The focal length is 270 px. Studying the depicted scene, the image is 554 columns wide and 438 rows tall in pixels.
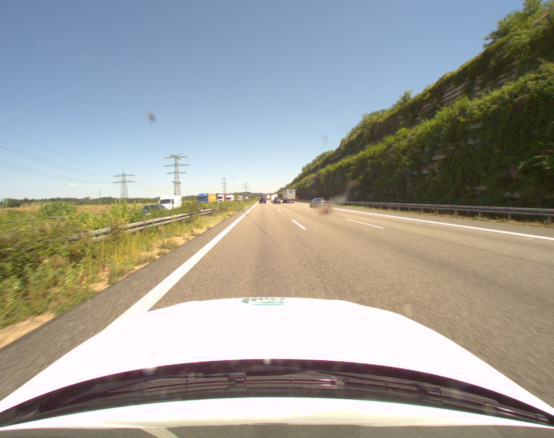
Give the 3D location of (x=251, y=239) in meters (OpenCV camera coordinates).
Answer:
(-1.01, 0.74, 10.09)

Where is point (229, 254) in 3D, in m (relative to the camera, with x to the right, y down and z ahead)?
(-1.35, 0.94, 7.41)

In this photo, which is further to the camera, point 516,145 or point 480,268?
point 516,145

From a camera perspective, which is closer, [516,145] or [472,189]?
[516,145]

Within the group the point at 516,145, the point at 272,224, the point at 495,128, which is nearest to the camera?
the point at 272,224

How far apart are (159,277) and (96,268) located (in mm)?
1476

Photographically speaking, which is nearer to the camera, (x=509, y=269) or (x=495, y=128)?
(x=509, y=269)

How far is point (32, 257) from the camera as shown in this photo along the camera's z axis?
15.3ft

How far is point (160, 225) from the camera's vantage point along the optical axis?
37.0 feet

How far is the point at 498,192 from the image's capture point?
19437mm

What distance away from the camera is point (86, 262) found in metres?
5.58

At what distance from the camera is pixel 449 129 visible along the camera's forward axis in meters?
24.6

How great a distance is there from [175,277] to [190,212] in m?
11.2

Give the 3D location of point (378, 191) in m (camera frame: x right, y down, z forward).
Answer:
(14.03, -3.84, 38.53)

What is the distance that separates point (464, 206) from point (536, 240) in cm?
1013

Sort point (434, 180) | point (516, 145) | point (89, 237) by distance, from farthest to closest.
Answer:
1. point (434, 180)
2. point (516, 145)
3. point (89, 237)

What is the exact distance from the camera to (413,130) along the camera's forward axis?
3249cm

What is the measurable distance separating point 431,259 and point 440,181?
21.7 meters

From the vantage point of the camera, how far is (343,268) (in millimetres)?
6039

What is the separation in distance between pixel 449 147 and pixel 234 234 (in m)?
22.7

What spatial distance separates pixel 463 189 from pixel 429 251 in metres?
18.9

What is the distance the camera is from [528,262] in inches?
249

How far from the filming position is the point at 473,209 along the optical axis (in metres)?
17.7
